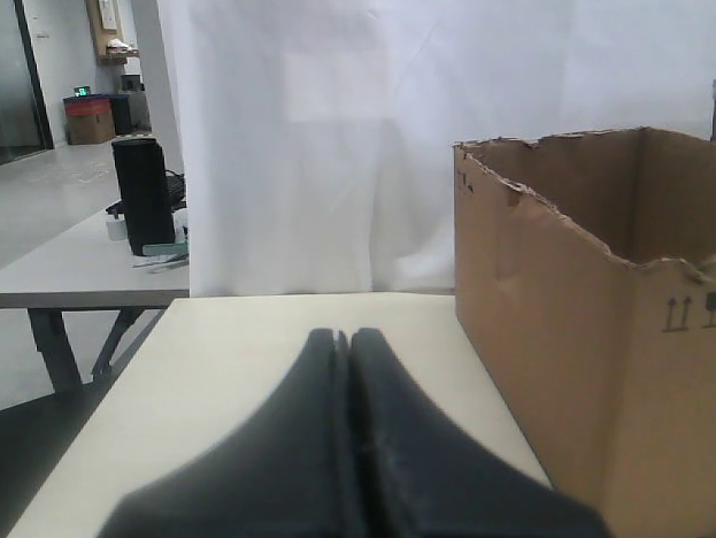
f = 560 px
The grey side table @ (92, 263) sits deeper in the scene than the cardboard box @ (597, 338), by 63.9 cm.
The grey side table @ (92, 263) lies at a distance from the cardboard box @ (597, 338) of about 86.3 cm.
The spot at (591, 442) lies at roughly 33.9 cm from the camera.
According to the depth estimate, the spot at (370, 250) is 72.8 cm from the camera.
